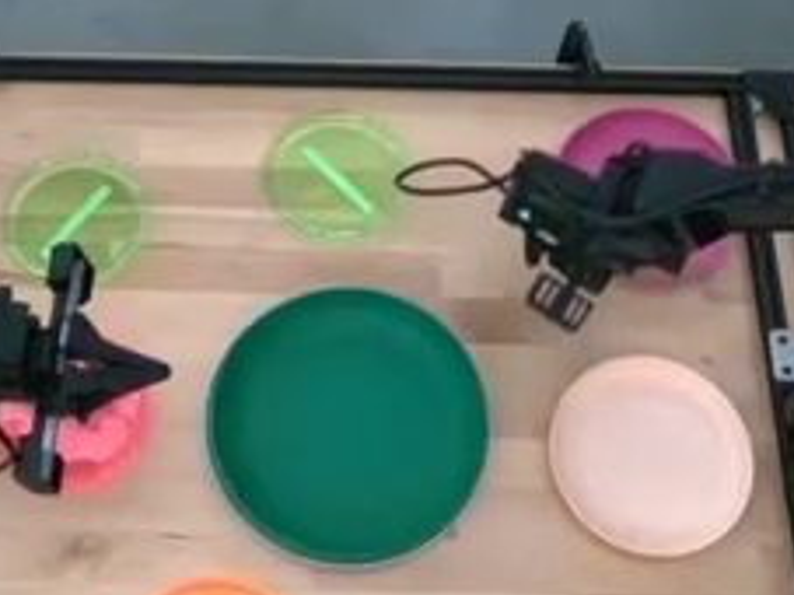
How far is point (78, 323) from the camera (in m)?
0.81
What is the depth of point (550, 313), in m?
1.01
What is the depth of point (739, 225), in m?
0.81
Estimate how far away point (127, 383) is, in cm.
81.1
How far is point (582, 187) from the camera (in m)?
0.90
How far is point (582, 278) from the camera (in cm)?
101.6
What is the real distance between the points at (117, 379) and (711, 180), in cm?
45.7
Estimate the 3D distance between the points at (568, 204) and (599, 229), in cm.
4.5
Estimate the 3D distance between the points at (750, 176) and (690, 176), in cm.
4.4
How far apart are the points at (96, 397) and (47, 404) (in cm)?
4.4
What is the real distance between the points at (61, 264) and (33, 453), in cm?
14.2
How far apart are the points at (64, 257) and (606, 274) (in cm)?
49.4
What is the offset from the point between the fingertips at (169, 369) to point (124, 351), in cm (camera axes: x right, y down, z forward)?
-3.3, -1.3, -0.1
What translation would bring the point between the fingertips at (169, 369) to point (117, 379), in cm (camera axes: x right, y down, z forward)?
-3.7, 0.7, -1.0
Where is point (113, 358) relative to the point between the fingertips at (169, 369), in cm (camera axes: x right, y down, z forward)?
-4.1, -0.8, -0.2
